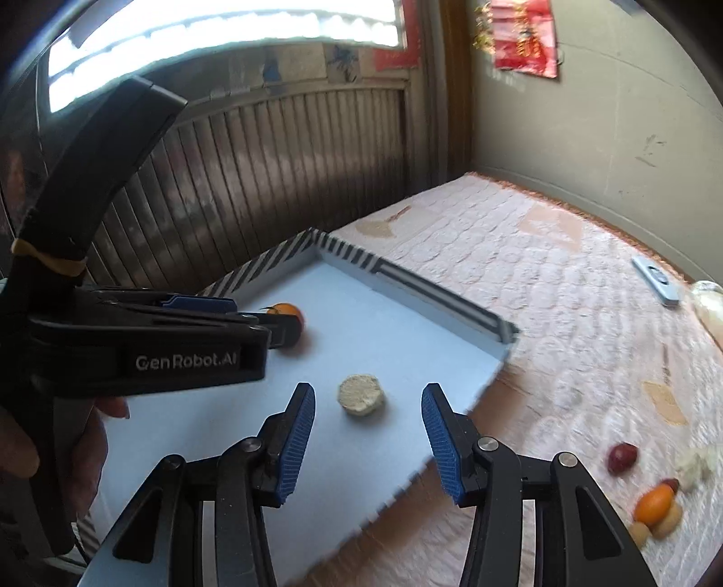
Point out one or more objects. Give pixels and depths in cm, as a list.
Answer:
- beige round slice [361,394]: 16.3 cm

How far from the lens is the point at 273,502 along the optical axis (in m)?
0.06

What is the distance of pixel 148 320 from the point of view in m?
0.06

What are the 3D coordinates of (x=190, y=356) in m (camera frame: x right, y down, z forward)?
(-0.049, 0.010, 0.068)

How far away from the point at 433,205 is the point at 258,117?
0.958 ft

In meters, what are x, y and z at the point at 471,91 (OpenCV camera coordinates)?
(0.277, -0.588, 0.494)

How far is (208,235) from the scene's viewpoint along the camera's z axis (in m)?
0.34

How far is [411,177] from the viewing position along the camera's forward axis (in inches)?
22.68

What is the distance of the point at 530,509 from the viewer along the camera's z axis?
113 millimetres

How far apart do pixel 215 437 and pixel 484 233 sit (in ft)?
1.18

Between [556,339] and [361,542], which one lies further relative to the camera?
[556,339]

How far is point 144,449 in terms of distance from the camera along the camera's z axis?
152mm

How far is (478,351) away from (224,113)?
0.40 meters

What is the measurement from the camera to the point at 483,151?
598mm

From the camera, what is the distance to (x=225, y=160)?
29.7 cm

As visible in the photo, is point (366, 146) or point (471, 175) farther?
point (471, 175)

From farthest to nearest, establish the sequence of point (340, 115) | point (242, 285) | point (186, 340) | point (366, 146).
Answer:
1. point (366, 146)
2. point (340, 115)
3. point (242, 285)
4. point (186, 340)

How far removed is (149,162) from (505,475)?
41.1 cm
